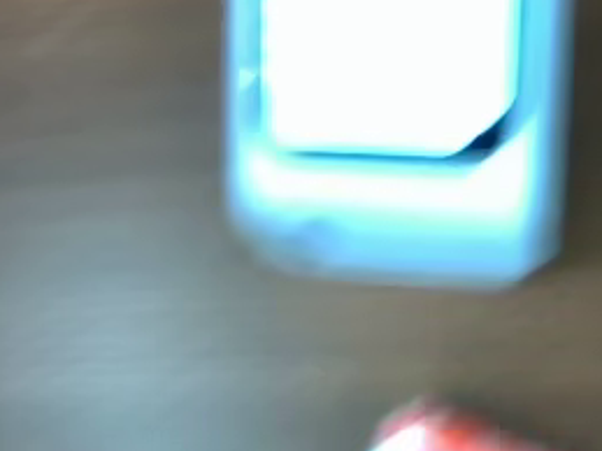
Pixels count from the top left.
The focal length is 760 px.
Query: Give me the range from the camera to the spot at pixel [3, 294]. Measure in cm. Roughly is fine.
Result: ~33 centimeters
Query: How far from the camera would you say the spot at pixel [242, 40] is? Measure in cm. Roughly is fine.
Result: ~23 centimeters
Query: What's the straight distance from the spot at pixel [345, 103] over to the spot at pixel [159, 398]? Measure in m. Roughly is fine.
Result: ~0.14 meters
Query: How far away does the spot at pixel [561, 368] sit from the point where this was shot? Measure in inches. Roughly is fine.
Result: ~10 inches
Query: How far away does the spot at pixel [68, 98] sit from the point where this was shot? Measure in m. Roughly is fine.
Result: ~0.34 meters
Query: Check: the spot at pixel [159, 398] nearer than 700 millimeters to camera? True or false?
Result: true
